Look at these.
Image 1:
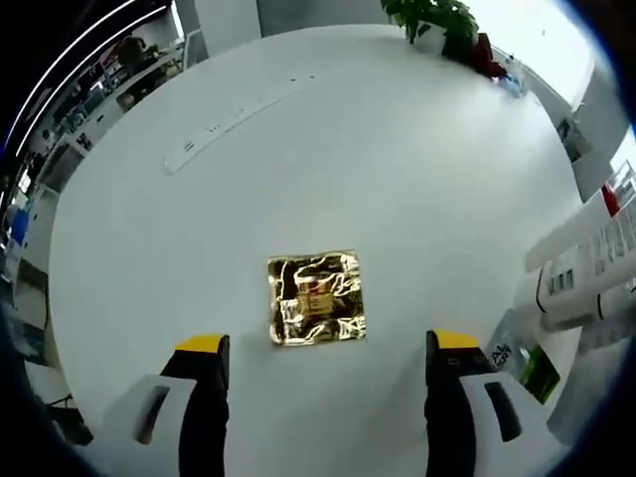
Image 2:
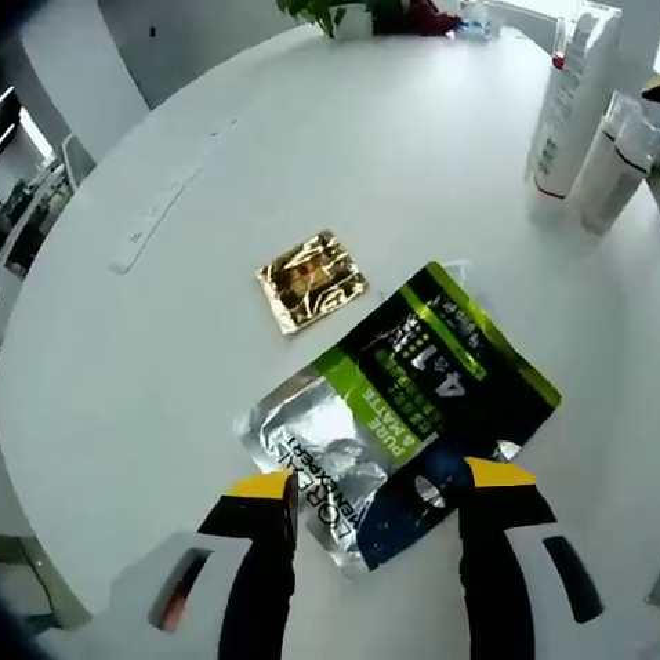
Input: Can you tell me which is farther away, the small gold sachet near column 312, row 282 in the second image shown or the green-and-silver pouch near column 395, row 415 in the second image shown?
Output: the small gold sachet
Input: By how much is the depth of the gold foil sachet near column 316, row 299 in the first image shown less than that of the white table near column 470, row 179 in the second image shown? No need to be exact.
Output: 8 cm
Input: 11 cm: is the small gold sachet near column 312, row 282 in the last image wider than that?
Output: no
